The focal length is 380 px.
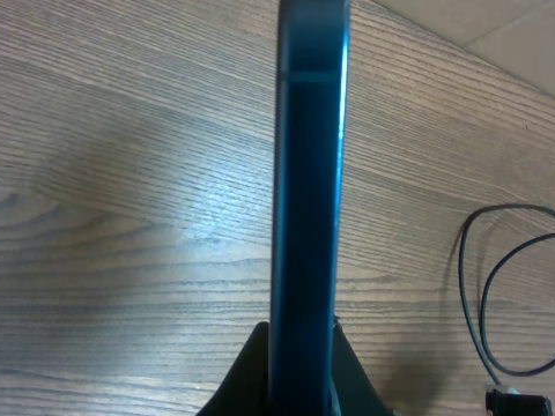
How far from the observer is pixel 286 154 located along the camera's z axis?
5.2 centimetres

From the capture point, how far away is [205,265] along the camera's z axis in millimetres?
309

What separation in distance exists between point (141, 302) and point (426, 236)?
280 mm

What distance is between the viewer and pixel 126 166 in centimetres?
28.8

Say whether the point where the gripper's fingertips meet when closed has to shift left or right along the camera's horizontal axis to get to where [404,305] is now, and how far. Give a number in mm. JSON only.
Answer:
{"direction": "right", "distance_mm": 128}

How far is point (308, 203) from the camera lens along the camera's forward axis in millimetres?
53

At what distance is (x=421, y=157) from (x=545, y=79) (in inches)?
7.38

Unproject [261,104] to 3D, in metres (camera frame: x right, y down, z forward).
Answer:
(-0.013, -0.089, 0.325)

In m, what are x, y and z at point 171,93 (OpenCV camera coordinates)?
(-0.084, -0.091, 0.299)

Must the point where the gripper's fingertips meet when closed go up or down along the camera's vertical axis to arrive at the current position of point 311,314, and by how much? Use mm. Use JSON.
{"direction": "up", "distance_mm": 18}

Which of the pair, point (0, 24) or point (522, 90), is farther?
point (522, 90)

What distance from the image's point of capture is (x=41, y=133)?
0.268 meters

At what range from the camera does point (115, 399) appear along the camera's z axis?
0.286 m

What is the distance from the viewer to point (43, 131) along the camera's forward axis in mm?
269

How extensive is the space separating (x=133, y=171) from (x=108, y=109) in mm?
50

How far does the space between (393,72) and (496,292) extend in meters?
0.273

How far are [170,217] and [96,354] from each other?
0.378 ft

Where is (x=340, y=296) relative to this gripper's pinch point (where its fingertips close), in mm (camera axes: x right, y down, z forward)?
(59, 49, 257)

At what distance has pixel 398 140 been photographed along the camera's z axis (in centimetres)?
37.4

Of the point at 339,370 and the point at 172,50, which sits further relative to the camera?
the point at 172,50

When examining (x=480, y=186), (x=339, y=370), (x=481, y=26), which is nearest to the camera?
(x=339, y=370)

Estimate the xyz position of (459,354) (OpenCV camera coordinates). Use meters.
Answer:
(0.199, 0.160, 0.405)

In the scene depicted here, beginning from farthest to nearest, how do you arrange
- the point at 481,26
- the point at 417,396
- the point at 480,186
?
1. the point at 480,186
2. the point at 417,396
3. the point at 481,26

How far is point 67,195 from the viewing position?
0.274m

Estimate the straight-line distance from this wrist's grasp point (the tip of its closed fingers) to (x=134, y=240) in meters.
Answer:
0.224

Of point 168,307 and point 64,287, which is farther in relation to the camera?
point 168,307
